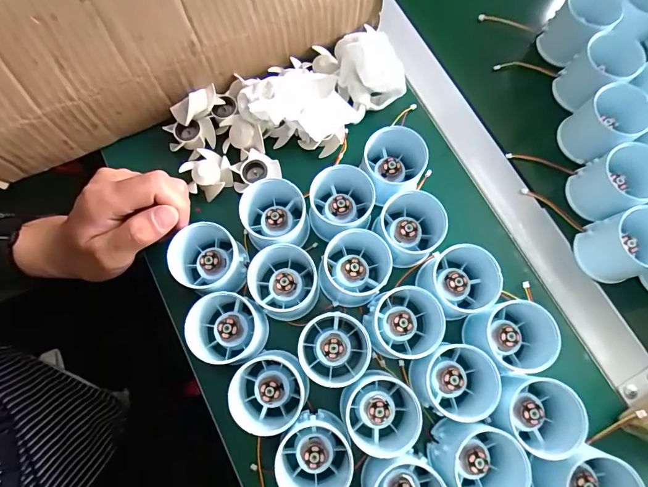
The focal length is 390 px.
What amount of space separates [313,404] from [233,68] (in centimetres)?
30.3

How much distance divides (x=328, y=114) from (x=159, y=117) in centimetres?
15.6

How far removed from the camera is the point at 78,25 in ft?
0.958

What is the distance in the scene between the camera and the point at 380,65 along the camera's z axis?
33.3 cm

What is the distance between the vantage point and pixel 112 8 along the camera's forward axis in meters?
0.293

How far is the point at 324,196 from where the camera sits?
13.73 inches

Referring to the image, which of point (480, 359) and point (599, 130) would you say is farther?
point (599, 130)

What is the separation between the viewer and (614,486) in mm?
282

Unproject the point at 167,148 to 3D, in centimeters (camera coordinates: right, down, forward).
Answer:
(-14.8, -9.0, 36.9)

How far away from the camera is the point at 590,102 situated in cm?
35.0

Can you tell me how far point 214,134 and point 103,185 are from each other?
0.399 ft

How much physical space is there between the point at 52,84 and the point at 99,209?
117 millimetres

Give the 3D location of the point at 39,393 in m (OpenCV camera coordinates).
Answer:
(-0.300, 0.158, 0.411)

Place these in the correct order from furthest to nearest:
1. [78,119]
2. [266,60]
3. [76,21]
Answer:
[266,60]
[78,119]
[76,21]

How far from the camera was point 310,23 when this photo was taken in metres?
0.353

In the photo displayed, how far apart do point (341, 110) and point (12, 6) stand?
0.254 meters

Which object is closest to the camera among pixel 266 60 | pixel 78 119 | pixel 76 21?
pixel 76 21

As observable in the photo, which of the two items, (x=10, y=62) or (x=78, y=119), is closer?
(x=10, y=62)

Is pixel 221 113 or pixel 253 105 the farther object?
pixel 221 113

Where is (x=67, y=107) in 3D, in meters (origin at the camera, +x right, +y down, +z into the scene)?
(-0.208, -0.110, 0.316)

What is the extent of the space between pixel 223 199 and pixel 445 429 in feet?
0.868

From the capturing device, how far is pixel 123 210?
0.915ft

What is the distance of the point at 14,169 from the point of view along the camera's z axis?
0.343 meters
